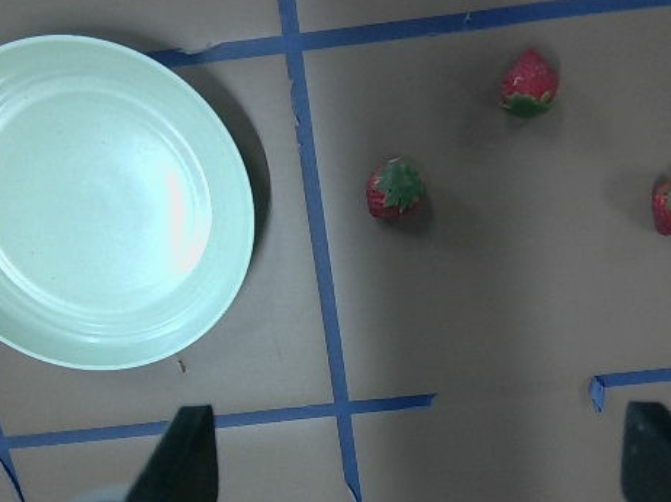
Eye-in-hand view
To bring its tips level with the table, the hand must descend 26 cm.
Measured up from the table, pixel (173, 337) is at 2 cm.
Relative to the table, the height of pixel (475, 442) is 0 cm.
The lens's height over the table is 40 cm.
